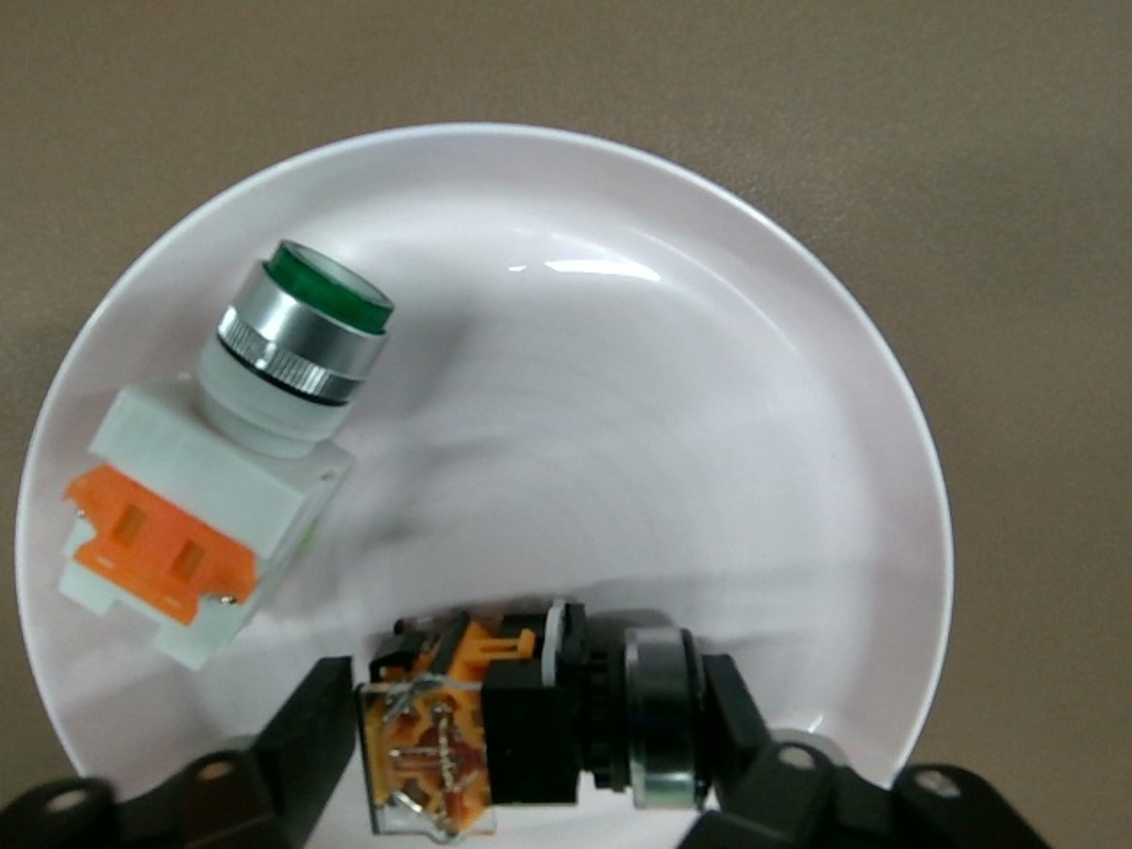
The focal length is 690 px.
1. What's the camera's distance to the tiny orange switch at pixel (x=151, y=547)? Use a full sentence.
The camera sees the tiny orange switch at pixel (x=151, y=547) at a depth of 4.7 in.
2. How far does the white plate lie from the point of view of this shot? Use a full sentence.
In camera coordinates, the white plate has a depth of 5.6 in.
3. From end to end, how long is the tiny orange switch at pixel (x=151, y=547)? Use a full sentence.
The true length of the tiny orange switch at pixel (x=151, y=547), not its pixel size, is 1.4 in.
